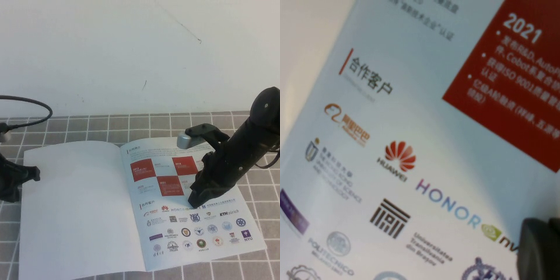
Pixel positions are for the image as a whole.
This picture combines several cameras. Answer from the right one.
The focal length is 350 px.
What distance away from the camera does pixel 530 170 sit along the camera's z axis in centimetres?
12.5

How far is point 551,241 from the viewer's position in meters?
0.097

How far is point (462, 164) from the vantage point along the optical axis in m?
0.131

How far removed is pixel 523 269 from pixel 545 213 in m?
0.022

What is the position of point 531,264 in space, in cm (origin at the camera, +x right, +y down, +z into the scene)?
(3.3, 3.7, 10.5)

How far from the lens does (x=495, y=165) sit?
0.128 meters

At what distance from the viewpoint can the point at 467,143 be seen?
0.130 meters

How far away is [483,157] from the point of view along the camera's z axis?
5.05 inches

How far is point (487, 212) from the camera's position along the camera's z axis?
0.130 meters

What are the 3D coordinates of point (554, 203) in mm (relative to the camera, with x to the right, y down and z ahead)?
(46, 22, 124)

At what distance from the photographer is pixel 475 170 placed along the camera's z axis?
0.425 ft
